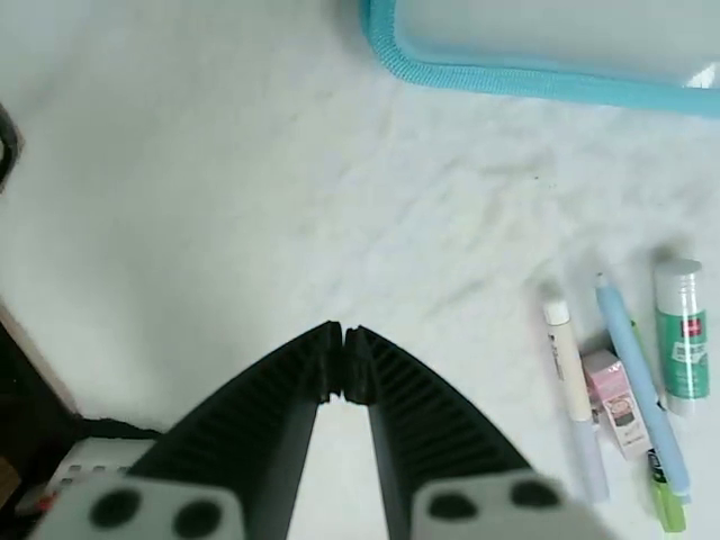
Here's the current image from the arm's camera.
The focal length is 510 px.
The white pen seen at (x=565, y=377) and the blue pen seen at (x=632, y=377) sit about 1.3 inches from each other.
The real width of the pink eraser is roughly 0.7 inches.
